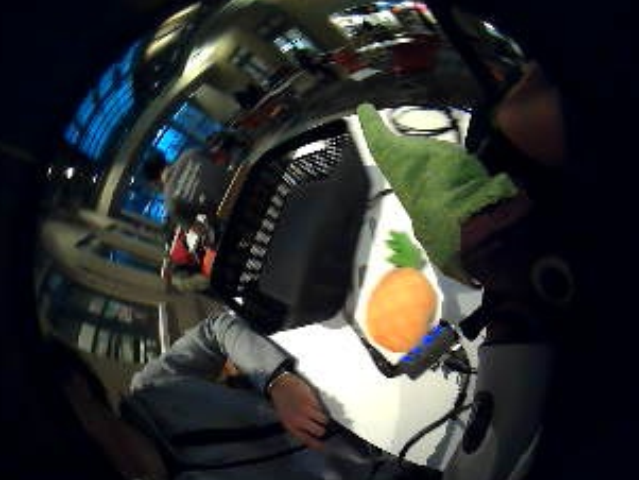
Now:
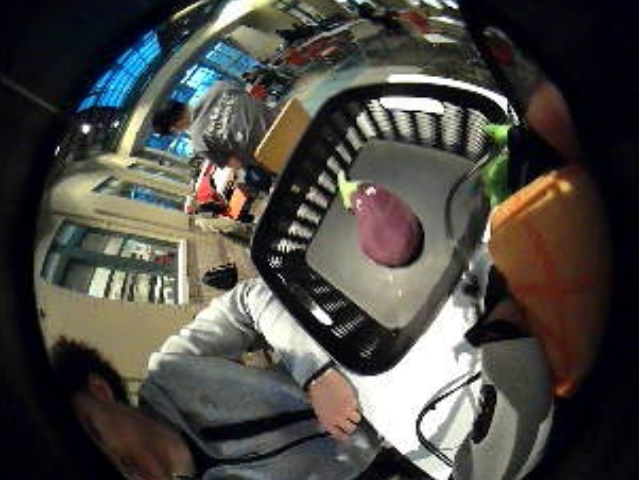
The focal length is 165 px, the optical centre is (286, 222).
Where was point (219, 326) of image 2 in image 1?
[190, 350]
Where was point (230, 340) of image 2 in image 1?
[200, 363]
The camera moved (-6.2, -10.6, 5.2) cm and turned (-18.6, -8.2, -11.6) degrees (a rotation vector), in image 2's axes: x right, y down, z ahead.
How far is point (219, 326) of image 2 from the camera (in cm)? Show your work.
In image 1: (190, 350)
Lens distortion: too large to triangulate
Depth by eye ≈ 34.5 cm
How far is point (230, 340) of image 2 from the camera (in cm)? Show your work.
In image 1: (200, 363)
Lens distortion: too large to triangulate
Depth by eye ≈ 32.8 cm
